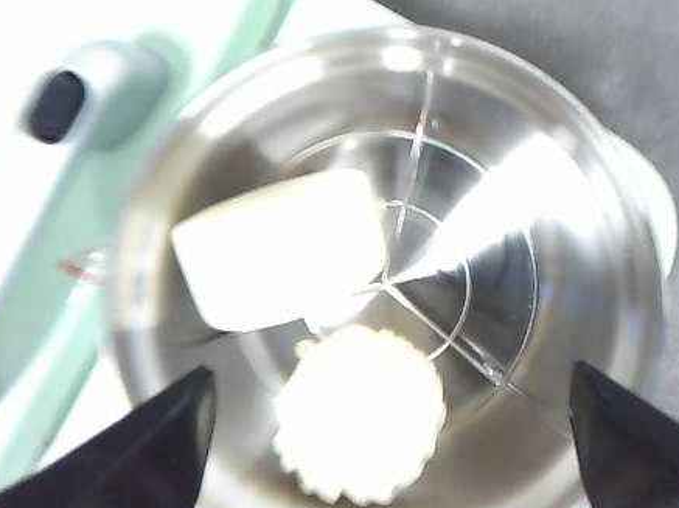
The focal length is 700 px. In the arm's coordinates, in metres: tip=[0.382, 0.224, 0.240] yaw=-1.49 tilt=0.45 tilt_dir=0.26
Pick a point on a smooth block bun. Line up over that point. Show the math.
Smooth block bun: at (280, 247)
Spot straight below the gripper: (422, 326)
Gap right in the image ≈ -0.038 m
Gap up in the image ≈ 0.026 m
Image right, in the arm's axes = (cos(yaw), sin(yaw)) = (cos(-1.49), sin(-1.49)) = (0.081, -0.997)
Image up, in the arm's axes = (-sin(yaw), cos(yaw)) = (0.997, 0.081)
Move = gap right * image right + gap up * image up = -0.038 * (0.081, -0.997) + 0.026 * (0.997, 0.081) = (0.023, 0.040) m
Target = tip + move = (0.382, 0.224) + (0.023, 0.040) = (0.405, 0.264) m
Length of the move = sqrt(0.023^2 + 0.040^2) = 0.046 m
Lined up before moving (within 0.02 m)? 0.046 >= 0.02, so no
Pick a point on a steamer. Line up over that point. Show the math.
Steamer: at (564, 160)
Spot straight below the gripper: (422, 326)
Gap right in the image ≈ 0.040 m
Gap up in the image ≈ 0.050 m
Image right, in the arm's axes = (cos(yaw), sin(yaw)) = (cos(-1.49), sin(-1.49)) = (0.081, -0.997)
Image up, in the arm's axes = (-sin(yaw), cos(yaw)) = (0.997, 0.081)
Move = gap right * image right + gap up * image up = 0.040 * (0.081, -0.997) + 0.050 * (0.997, 0.081) = (0.053, -0.036) m
Target = tip + move = (0.382, 0.224) + (0.053, -0.036) = (0.435, 0.188) m
Length of the move = sqrt(0.053^2 + (-0.036)^2) = 0.064 m
Lined up before moving (within 0.02 m)? 0.064 >= 0.02, so no
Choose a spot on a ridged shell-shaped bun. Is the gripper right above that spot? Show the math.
Ridged shell-shaped bun: at (356, 414)
Spot straight below the gripper: (422, 326)
Gap right in the image ≈ -0.019 m
Gap up in the image ≈ -0.025 m
Image right, in the arm's axes = (cos(yaw), sin(yaw)) = (cos(-1.49), sin(-1.49)) = (0.081, -0.997)
Image up, in the arm's axes = (-sin(yaw), cos(yaw)) = (0.997, 0.081)
Move = gap right * image right + gap up * image up = -0.019 * (0.081, -0.997) + (-0.025) * (0.997, 0.081) = (-0.026, 0.017) m
Target = tip + move = (0.382, 0.224) + (-0.026, 0.017) = (0.356, 0.241) m
Length of the move = sqrt((-0.026)^2 + 0.017^2) = 0.031 m
Lined up (within 0.02 m)? 0.031 >= 0.02, so no
